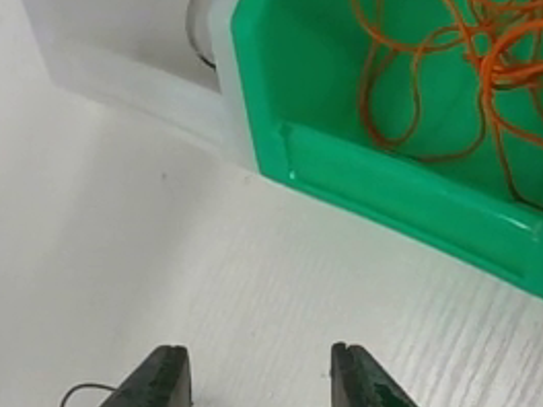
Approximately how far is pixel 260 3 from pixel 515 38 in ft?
0.295

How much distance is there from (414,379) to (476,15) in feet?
0.425

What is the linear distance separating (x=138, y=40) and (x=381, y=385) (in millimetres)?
309

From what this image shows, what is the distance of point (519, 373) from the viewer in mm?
292

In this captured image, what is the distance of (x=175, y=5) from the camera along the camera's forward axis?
40.3 cm

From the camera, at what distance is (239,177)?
1.200 feet

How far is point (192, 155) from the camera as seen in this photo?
1.251ft

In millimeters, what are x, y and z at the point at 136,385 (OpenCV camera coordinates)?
(-19, 25, 121)

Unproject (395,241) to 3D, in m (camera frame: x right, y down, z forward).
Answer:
(0.045, 0.014, 0.324)

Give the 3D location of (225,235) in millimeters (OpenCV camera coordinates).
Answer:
(-19, 13, 364)

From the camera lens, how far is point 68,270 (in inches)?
15.97

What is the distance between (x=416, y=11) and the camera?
0.331 metres

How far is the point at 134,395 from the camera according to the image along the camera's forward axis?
11.5cm

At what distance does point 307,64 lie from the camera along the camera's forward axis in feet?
1.007

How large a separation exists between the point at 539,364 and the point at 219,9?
6.13 inches

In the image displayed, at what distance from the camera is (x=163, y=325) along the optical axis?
1.219 ft
